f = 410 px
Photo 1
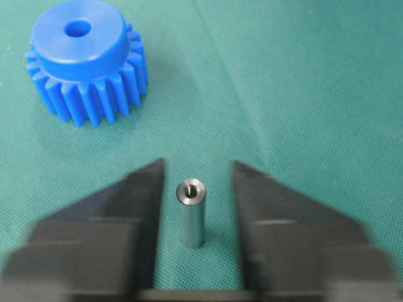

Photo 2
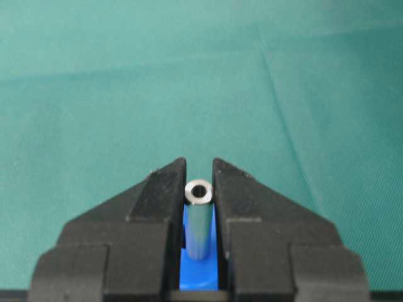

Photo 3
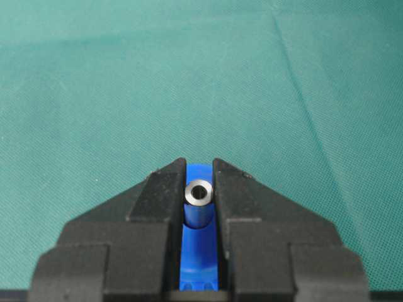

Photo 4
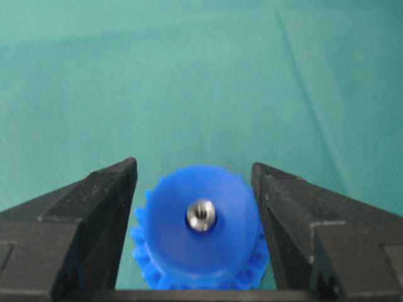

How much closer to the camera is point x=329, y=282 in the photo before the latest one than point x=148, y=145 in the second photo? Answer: 20.2 cm
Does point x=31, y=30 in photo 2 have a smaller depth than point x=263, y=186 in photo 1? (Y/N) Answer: N
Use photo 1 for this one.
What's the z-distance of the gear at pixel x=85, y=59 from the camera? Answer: Roughly 20.3 cm
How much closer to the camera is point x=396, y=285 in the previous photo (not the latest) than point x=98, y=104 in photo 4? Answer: 5.6 cm
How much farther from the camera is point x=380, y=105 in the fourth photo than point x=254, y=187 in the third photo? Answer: 12.9 cm
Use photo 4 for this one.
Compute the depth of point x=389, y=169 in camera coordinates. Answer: Roughly 22.7 cm
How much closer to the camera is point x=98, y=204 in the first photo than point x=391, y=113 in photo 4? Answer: 14.1 cm
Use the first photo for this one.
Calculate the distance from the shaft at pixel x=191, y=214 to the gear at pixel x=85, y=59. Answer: Roughly 9.7 cm
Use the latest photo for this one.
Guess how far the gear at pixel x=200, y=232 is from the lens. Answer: Roughly 16.8 cm
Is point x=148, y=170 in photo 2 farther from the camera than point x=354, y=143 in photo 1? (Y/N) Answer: Y
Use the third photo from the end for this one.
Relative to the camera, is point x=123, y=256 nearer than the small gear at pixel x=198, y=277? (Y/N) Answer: Y
